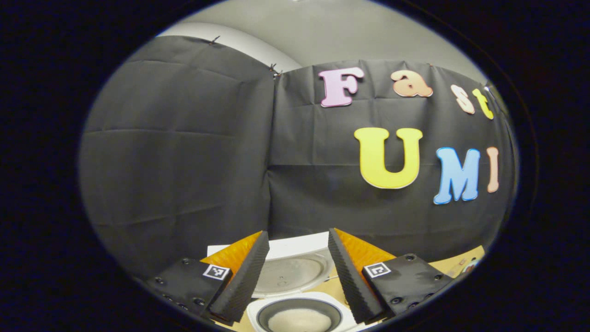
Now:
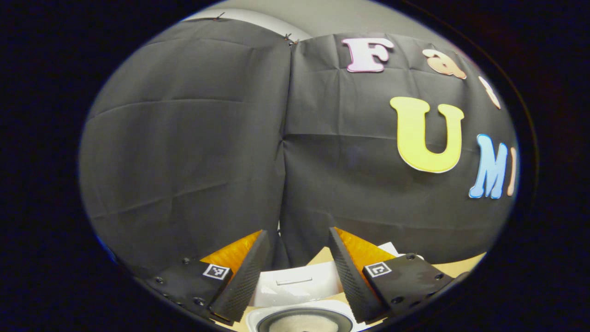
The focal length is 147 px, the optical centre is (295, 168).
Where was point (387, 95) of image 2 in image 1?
[352, 126]
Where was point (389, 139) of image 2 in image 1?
[353, 165]
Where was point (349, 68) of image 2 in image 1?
[322, 103]
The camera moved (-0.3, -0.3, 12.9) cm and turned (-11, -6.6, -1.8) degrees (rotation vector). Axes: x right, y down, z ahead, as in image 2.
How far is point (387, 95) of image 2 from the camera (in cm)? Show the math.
Same point in image 1: (352, 126)
Lens distortion: too large to triangulate
Depth by eye ~ 41.0 cm
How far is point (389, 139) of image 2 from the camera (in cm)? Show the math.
Same point in image 1: (353, 165)
Lens distortion: too large to triangulate
Depth by eye ~ 43.7 cm
